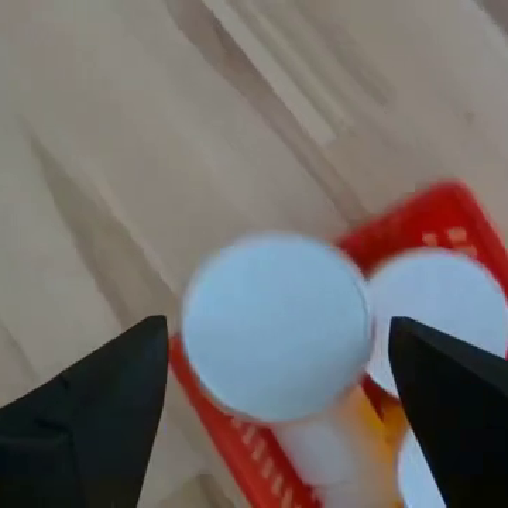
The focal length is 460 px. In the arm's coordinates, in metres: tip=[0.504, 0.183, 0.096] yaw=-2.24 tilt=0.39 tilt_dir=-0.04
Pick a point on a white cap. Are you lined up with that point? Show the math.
White cap: at (275, 328)
Where the gripper would land: (284, 333)
Error right in the image ≈ -0.002 m
Error up in the image ≈ 0.001 m
Image right, in the arm's axes = (cos(yaw), sin(yaw)) = (cos(-2.24), sin(-2.24)) = (-0.620, -0.784)
Image up, in the arm's axes = (-sin(yaw), cos(yaw)) = (0.784, -0.620)
Move = error right × image right + error up × image up = -0.002 × (-0.620, -0.784) + 0.001 × (0.784, -0.620) = (0.002, 0.001) m
Target = tip + move = (0.504, 0.183) + (0.002, 0.001) = (0.506, 0.184) m
Distance to move = √(0.002² + 0.001²) = 0.002 m
Lined up (within 0.02 m)? 0.002 < 0.02, so yes
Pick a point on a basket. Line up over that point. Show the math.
Basket: at (460, 225)
Where the gripper would land: (284, 333)
Error right in the image ≈ 0.048 m
Error up in the image ≈ 0.026 m
Image right, in the arm's axes = (cos(yaw), sin(yaw)) = (cos(-2.24), sin(-2.24)) = (-0.620, -0.784)
Image up, in the arm's axes = (-sin(yaw), cos(yaw)) = (0.784, -0.620)
Move = error right × image right + error up × image up = 0.048 × (-0.620, -0.784) + 0.026 × (0.784, -0.620) = (-0.009, -0.054) m
Target = tip + move = (0.504, 0.183) + (-0.009, -0.054) = (0.495, 0.129) m
Distance to move = √((-0.009)² + (-0.054)²) = 0.055 m
Already lined up (within 0.02 m)? 0.055 ≥ 0.02, so no
